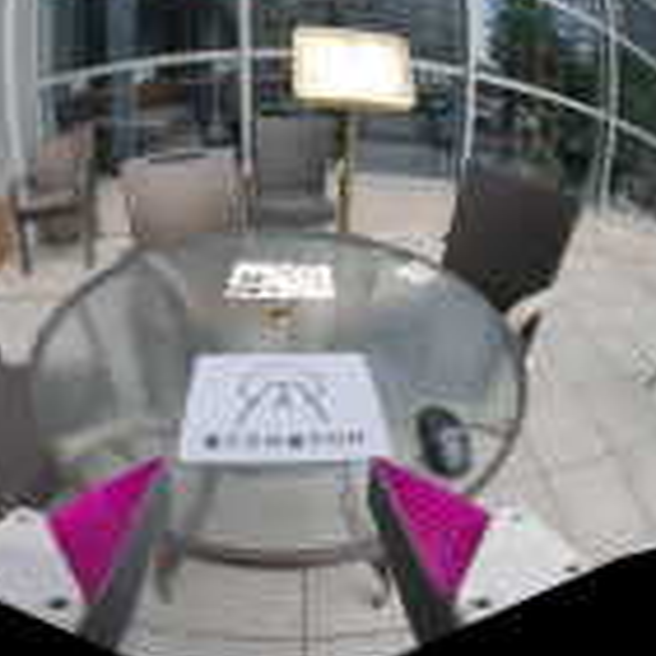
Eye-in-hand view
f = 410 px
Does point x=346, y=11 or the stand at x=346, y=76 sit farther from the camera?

Point x=346, y=11.

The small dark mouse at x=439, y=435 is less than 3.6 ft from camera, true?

Yep.

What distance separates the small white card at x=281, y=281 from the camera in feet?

2.8 ft.

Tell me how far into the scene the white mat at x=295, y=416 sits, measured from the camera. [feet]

1.8 ft.

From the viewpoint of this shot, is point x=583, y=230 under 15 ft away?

Yep.

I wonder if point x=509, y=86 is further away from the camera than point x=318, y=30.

Yep.

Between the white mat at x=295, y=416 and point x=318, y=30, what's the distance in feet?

4.5 ft.

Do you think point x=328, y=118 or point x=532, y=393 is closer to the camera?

Point x=532, y=393.

